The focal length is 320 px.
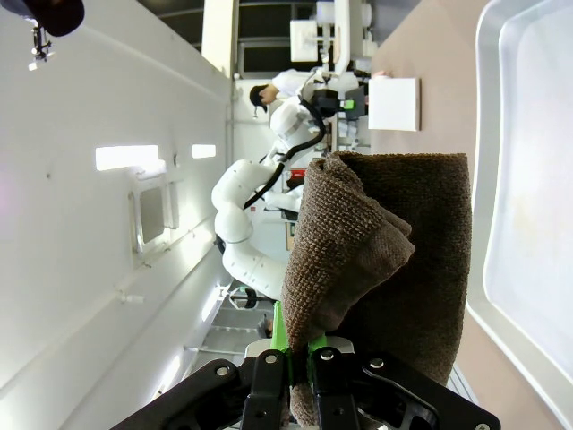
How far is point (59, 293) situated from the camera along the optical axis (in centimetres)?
167.4

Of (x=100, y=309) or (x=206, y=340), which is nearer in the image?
(x=100, y=309)

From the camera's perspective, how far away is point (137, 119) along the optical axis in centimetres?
267.9

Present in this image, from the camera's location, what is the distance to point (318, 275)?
0.338ft

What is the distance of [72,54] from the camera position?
5.366 ft

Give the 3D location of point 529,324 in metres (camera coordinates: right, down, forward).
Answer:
(0.240, 0.101, 0.248)

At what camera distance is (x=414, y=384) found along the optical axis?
0.266ft

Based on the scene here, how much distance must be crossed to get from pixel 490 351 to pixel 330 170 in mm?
359

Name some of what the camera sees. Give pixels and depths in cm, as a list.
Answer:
- cloth (386, 260): 10.3 cm

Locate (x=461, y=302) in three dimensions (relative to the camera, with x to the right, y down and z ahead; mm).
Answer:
(74, 34, 122)

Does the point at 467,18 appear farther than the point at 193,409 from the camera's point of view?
Yes

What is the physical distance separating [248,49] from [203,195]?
2944 millimetres

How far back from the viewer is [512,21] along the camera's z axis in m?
0.245

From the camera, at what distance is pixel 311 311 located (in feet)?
0.345

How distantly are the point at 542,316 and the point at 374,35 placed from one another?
13.889 ft

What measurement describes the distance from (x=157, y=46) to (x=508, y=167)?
11.459 ft

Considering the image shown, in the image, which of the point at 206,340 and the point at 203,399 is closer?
the point at 203,399

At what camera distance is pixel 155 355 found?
9.640 feet
